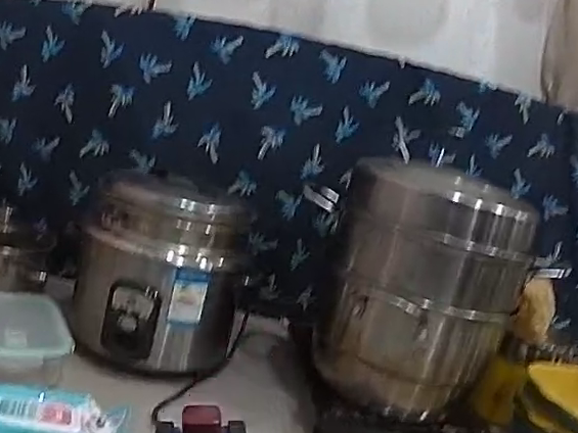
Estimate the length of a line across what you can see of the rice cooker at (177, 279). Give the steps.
Real span: about 23.1 cm
Opposite edges: (79, 262), (242, 291)
Span in the image = sqrt((242 - 79)^2 + (291 - 262)^2) = 166 px
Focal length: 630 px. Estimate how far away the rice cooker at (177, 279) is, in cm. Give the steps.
Distance = focal length * real span / span in the image = 630 * 23.1 / 166 = 87.7 cm
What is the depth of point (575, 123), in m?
1.02
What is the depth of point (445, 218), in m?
0.72
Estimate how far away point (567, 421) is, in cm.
69.9
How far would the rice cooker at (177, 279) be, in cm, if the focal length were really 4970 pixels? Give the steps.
Distance = focal length * real span / span in the image = 4970 * 23.1 / 166 = 691.6 cm
